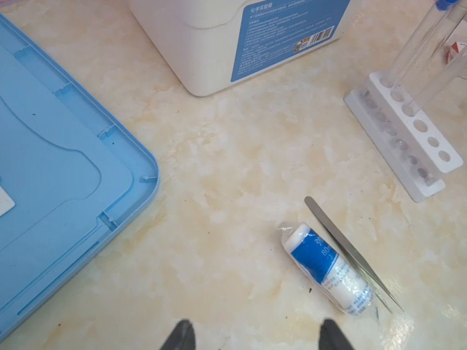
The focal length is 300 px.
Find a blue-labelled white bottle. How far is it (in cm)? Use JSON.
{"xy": [314, 254], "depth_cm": 26.6}
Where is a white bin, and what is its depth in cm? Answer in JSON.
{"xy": [235, 5], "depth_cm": 27.0}
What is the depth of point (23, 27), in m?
0.372
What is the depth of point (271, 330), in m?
0.258
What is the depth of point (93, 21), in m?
0.397
